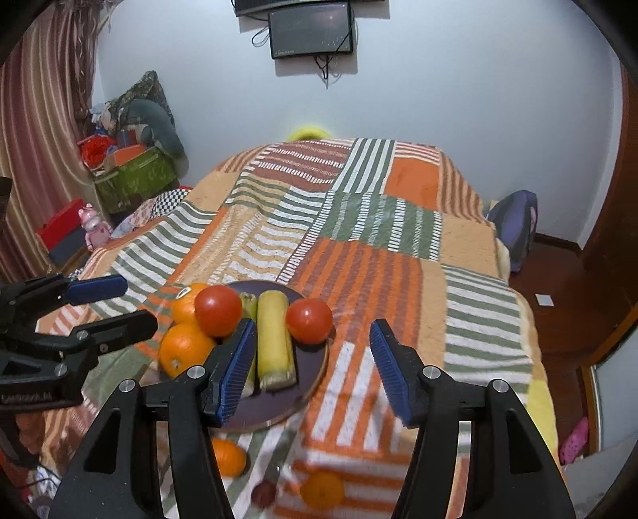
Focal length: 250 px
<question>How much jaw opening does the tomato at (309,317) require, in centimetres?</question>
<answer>4.4 centimetres.</answer>
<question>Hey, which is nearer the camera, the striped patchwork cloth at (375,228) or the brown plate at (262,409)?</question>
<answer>The brown plate.</answer>
